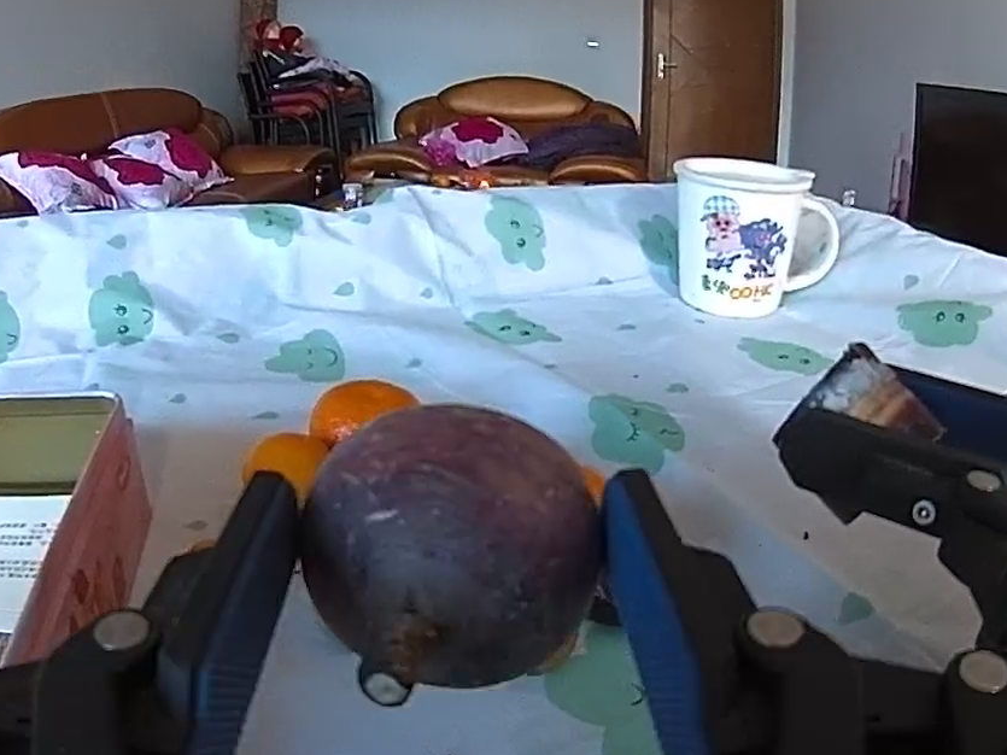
Would rotating the camera to the right push the white cartoon mug further from the centre of view?
Answer: No
Sorting the large purple fruit at [452, 533] and the white cartoon mug by pixel row counted from the top, smallest first, which ends up first in the list: the large purple fruit at [452, 533] or the white cartoon mug?
Answer: The white cartoon mug
If this photo were rotated 90 degrees counterclockwise, would the white cartoon mug end up below or above the large purple fruit at [452, 533]?
Answer: Above
If a robot cleared objects in order of distance from the camera, nearest first, would the white cartoon mug be cleared before the large purple fruit at [452, 533]?
Answer: No
Which of the large purple fruit at [452, 533] or the white cartoon mug survives longer if the picture is cropped upward from its bottom?
Answer: The white cartoon mug
